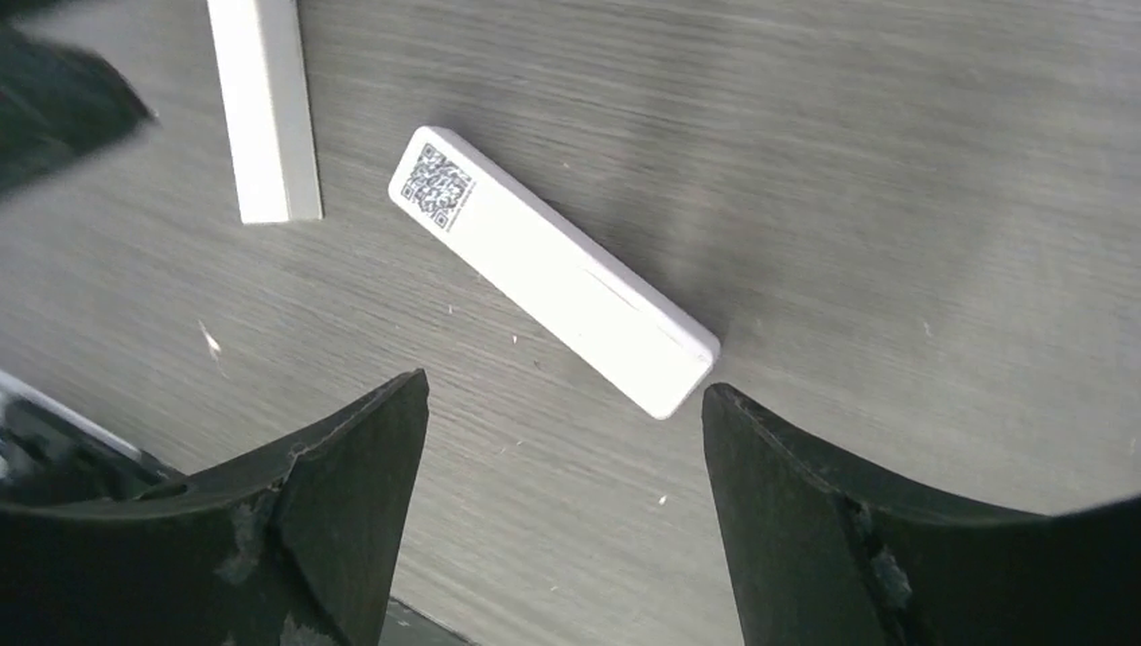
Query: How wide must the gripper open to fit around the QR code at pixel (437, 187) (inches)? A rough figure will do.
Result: Approximately 1 inch
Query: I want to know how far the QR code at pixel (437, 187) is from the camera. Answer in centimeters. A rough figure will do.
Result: Approximately 23 centimeters
